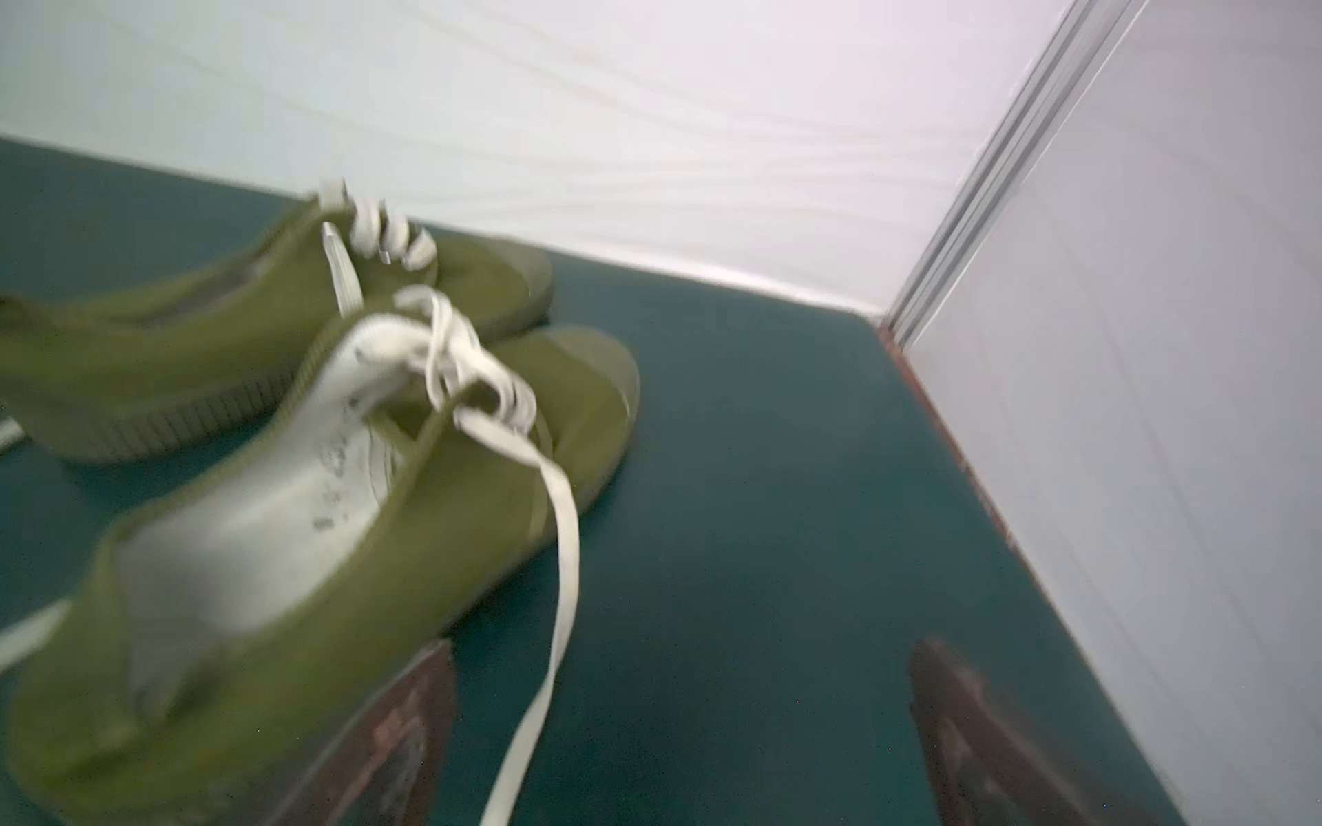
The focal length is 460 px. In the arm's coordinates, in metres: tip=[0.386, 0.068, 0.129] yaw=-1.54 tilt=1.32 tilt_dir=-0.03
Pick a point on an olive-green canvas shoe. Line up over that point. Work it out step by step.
Olive-green canvas shoe: at (131, 371)
Spot straight below the gripper: (585, 811)
Error right in the image: about -0.228 m
Error up in the image: about 0.124 m
Image right, in the arm's axes = (cos(yaw), sin(yaw)) = (cos(-1.54), sin(-1.54)) = (0.031, -1.000)
Image up, in the arm's axes = (-sin(yaw), cos(yaw)) = (1.000, 0.031)
Move = error right * image right + error up * image up = -0.228 * (0.031, -1.000) + 0.124 * (1.000, 0.031) = (0.117, 0.232) m
New position = tip + move = (0.386, 0.068) + (0.117, 0.232) = (0.503, 0.300) m
Distance to move = sqrt(0.117^2 + 0.232^2) = 0.260 m
Already lined up (within 0.02 m)? 0.260 >= 0.02, so no
